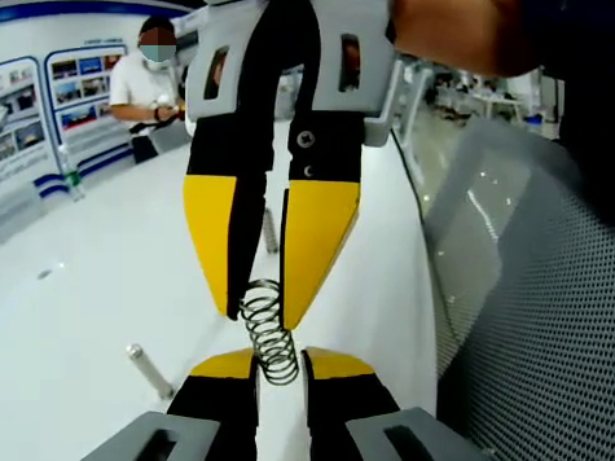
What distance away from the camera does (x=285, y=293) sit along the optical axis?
0.08 metres

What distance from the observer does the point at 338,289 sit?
269 millimetres

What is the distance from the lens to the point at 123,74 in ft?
3.61

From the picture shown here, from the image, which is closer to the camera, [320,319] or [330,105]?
[330,105]

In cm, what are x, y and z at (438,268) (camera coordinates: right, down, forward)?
(15.7, 4.6, 30.1)

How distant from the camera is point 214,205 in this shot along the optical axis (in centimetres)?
8.0

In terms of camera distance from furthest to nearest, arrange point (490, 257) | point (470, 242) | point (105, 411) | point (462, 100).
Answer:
point (462, 100)
point (470, 242)
point (490, 257)
point (105, 411)

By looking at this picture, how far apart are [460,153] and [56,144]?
2.48m

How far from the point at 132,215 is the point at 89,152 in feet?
6.64

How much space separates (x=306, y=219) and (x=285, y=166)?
62.2cm

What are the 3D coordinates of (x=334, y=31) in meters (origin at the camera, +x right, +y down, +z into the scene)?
(0.012, -0.069, 0.077)

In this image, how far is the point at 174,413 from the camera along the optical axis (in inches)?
2.19

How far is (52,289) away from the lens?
285 mm

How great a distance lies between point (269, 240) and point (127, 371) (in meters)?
0.22

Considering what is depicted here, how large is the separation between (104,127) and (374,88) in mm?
2692

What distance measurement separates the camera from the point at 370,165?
2.026 ft

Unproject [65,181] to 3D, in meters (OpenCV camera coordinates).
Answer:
(-1.942, -0.382, 1.552)

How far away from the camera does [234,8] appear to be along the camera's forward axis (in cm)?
8.4

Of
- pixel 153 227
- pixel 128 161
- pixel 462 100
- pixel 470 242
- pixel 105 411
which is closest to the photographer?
pixel 105 411

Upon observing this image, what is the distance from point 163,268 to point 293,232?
1.033ft

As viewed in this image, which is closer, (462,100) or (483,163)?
(483,163)

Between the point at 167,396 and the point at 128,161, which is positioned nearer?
the point at 167,396

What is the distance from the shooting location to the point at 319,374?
3.38 inches
